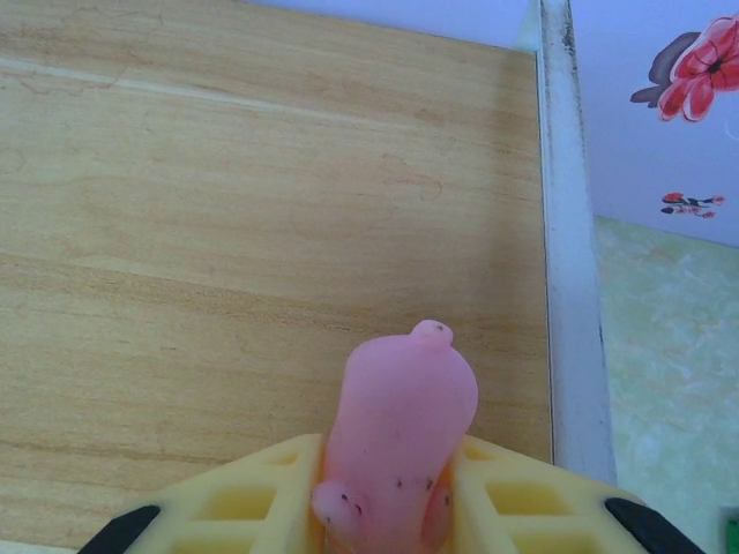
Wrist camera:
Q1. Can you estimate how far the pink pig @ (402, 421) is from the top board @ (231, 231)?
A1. 8.5 cm

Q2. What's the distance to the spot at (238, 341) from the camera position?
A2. 12.0 cm

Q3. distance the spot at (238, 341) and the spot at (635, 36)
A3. 41.5 cm

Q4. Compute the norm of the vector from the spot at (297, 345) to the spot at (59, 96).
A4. 11.9 cm

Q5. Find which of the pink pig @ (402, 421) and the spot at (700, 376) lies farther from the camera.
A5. the spot at (700, 376)

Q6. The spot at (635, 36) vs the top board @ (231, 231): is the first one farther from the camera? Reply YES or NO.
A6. YES

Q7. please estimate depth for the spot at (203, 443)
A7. 10.8 cm

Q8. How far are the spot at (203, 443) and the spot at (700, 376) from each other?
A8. 55.7 cm

